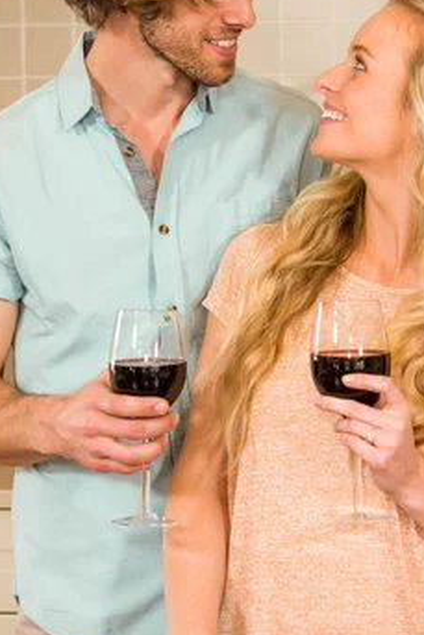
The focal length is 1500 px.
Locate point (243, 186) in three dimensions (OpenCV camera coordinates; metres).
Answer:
(0.05, -0.21, 2.37)

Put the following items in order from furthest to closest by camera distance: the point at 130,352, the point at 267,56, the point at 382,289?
the point at 267,56
the point at 382,289
the point at 130,352

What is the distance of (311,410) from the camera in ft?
6.57

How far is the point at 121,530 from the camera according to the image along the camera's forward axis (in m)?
2.35

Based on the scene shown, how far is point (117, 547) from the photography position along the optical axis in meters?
2.35

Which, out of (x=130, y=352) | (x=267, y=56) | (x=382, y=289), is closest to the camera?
(x=130, y=352)

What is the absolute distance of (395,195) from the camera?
82.7 inches

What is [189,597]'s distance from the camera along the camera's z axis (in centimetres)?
195

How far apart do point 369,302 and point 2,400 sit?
2.43 ft

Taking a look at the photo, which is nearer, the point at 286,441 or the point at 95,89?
the point at 286,441

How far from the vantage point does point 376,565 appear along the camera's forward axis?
192 cm

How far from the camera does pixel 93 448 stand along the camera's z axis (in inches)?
73.5

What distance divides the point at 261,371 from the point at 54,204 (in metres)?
0.51

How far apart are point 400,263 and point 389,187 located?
11cm

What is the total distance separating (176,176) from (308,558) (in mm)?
682

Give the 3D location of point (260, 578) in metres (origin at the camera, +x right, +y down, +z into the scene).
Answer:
(0.06, 0.34, 1.96)

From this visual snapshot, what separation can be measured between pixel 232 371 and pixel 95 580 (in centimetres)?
51

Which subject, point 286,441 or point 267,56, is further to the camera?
point 267,56

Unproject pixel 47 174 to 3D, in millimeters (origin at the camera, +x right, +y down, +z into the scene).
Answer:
(-259, -224, 2360)

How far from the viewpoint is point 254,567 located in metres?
1.97

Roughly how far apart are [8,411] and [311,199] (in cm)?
55

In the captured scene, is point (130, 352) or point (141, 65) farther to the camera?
point (141, 65)

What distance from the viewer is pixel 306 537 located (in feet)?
6.37
